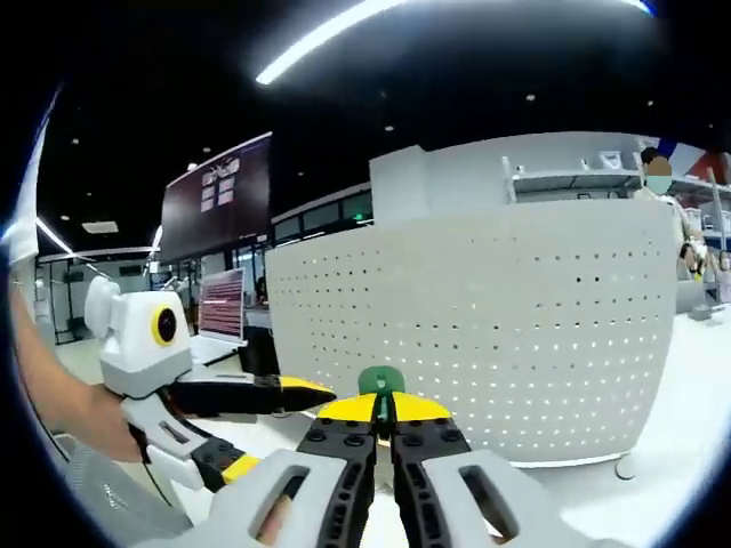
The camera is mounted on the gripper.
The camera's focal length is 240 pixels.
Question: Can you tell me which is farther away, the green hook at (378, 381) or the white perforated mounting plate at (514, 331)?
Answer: the white perforated mounting plate

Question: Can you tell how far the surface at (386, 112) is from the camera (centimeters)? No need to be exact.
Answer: about 216 cm

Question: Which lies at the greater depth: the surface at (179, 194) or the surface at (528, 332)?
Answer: the surface at (179, 194)

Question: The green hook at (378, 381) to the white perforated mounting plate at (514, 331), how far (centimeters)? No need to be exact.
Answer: about 20 cm

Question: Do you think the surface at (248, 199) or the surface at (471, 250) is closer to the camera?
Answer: the surface at (471, 250)

